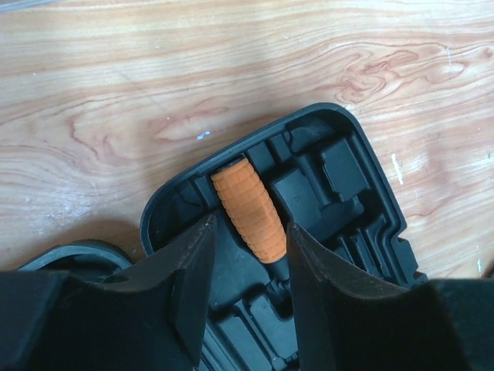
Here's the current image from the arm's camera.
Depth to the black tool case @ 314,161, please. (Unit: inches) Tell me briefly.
In this image, the depth of the black tool case @ 314,161 is roughly 7.5 inches.

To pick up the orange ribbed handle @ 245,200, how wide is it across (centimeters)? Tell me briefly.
A gripper closing on the orange ribbed handle @ 245,200 needs an opening of about 2.5 centimeters.

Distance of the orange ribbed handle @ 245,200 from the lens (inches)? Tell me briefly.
The distance from the camera to the orange ribbed handle @ 245,200 is 6.7 inches.

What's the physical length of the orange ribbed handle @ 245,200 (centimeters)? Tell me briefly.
The length of the orange ribbed handle @ 245,200 is about 6.1 centimeters.

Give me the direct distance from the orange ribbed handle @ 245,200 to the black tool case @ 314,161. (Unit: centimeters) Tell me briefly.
The orange ribbed handle @ 245,200 and the black tool case @ 314,161 are 5.3 centimeters apart.

